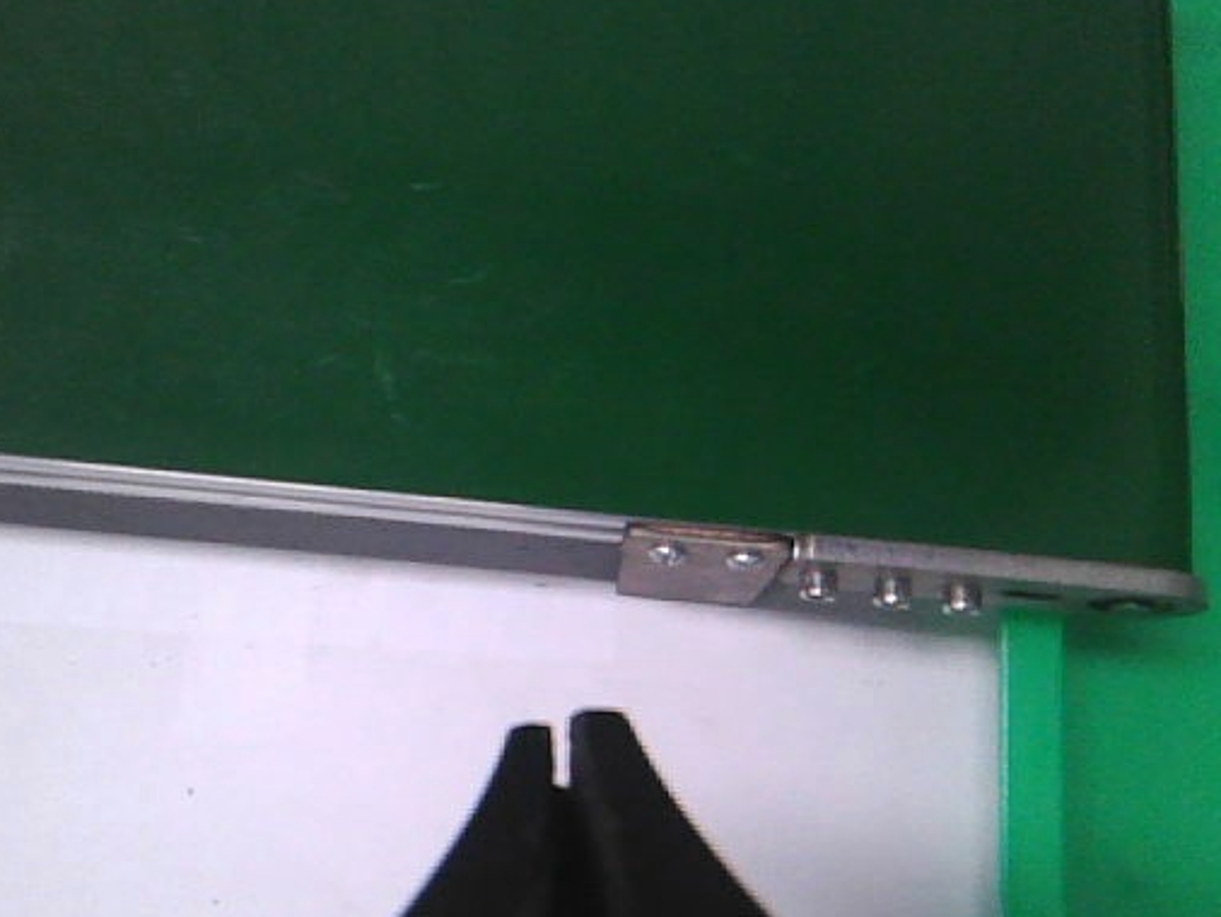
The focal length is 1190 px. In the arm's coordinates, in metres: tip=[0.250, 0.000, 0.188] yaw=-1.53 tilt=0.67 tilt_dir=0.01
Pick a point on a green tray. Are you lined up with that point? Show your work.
Green tray: at (1169, 761)
Going straight down, the gripper lands at: (574, 837)
Gap right in the image ≈ 0.144 m
Gap up in the image ≈ 0.017 m
Image right, in the arm's axes = (cos(yaw), sin(yaw)) = (cos(-1.53), sin(-1.53)) = (0.041, -0.999)
Image up, in the arm's axes = (-sin(yaw), cos(yaw)) = (0.999, 0.041)
Move = gap right × image right + gap up × image up = 0.144 × (0.041, -0.999) + 0.017 × (0.999, 0.041) = (0.023, -0.143) m
Goal = tip + move = (0.250, 0.000) + (0.023, -0.143) = (0.273, -0.143) m
Length of the move = √(0.023² + (-0.143)²) = 0.145 m
Lined up (within 0.02 m)? 0.145 ≥ 0.02, so no
